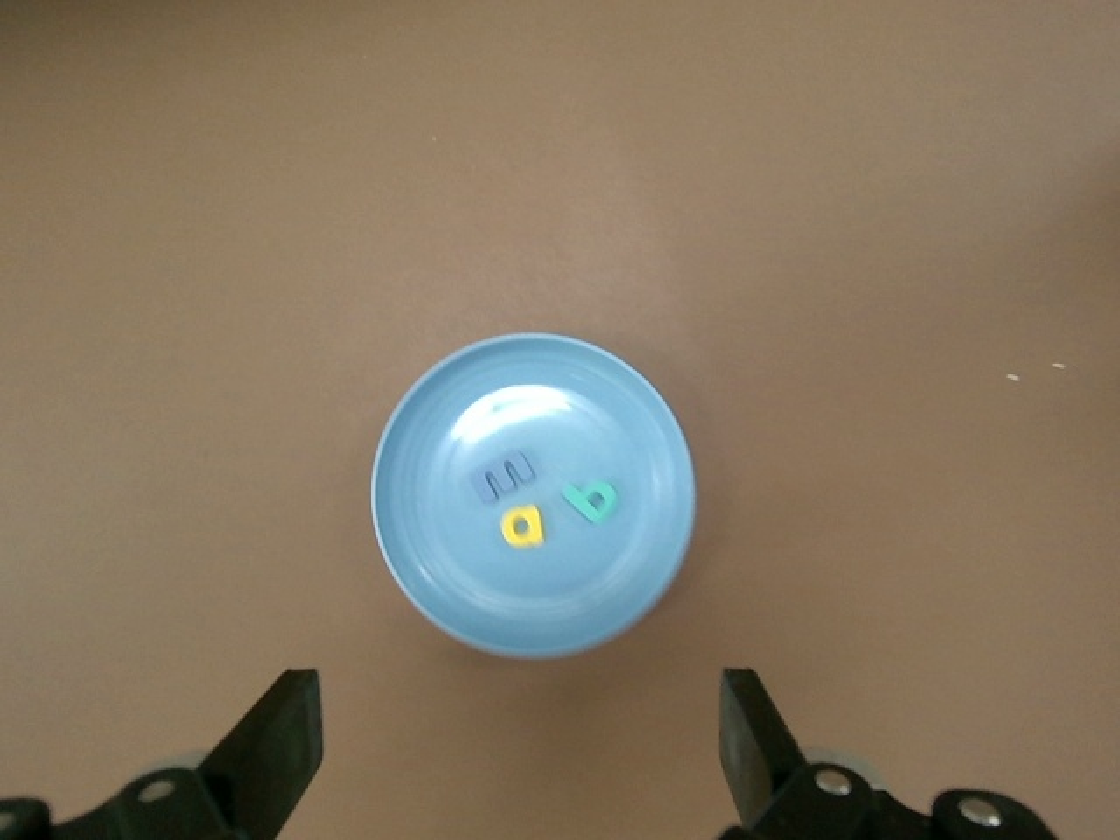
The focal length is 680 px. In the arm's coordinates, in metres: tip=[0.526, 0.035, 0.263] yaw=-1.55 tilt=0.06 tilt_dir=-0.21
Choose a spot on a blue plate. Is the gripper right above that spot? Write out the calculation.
Blue plate: pixel (534, 489)
Going straight down, the gripper lands at: (544, 513)
Offset right in the picture ≈ -0.007 m
Offset up in the picture ≈ 0.015 m
Picture right, in the arm's axes = (cos(yaw), sin(yaw)) = (cos(-1.55), sin(-1.55)) = (0.021, -1.000)
Picture up, in the arm's axes = (-sin(yaw), cos(yaw)) = (1.000, 0.021)
Move = offset right * picture right + offset up * picture up = -0.007 * (0.021, -1.000) + 0.015 * (1.000, 0.021) = (0.015, 0.007) m
Goal = tip + move = (0.526, 0.035) + (0.015, 0.007) = (0.541, 0.042) m
Length of the move = sqrt(0.015^2 + 0.007^2) = 0.017 m
Lined up (within 0.02 m)? 0.017 < 0.02, so yes
